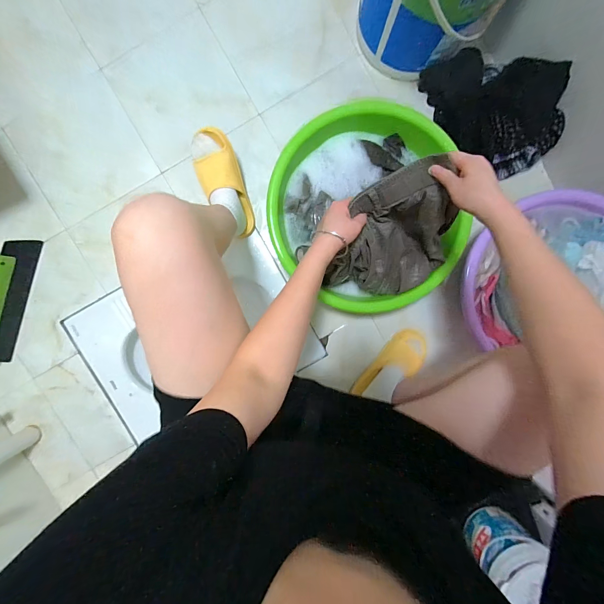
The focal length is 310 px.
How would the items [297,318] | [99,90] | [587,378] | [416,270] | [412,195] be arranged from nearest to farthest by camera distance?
[587,378] → [297,318] → [412,195] → [416,270] → [99,90]

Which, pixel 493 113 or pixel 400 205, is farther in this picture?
pixel 493 113

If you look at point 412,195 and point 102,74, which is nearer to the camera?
point 412,195

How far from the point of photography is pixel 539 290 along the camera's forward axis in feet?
1.121

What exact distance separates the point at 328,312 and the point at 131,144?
2.233ft

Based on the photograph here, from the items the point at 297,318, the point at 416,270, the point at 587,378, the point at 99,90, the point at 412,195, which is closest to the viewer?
the point at 587,378

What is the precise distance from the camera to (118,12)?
778 mm

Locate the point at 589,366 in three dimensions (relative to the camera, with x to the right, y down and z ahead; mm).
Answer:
(279, 63, 296)

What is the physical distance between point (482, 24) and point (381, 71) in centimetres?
22.2

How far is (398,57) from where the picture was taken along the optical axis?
0.716 meters

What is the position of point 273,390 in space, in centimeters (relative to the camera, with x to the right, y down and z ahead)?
(-3.6, 10.9, 37.6)

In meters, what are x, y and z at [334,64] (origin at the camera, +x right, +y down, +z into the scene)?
(0.084, -0.609, 0.782)

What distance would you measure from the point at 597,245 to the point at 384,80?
644mm

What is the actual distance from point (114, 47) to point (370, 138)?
0.704m

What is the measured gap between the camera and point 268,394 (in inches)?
14.29

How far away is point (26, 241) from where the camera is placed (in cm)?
77.9

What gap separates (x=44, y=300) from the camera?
827 mm

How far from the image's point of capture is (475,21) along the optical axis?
1.973 feet

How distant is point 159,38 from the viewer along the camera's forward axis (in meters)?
0.791

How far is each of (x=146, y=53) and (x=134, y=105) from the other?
139mm

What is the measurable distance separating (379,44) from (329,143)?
249 millimetres

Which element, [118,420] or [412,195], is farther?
[118,420]

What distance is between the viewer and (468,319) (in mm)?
703
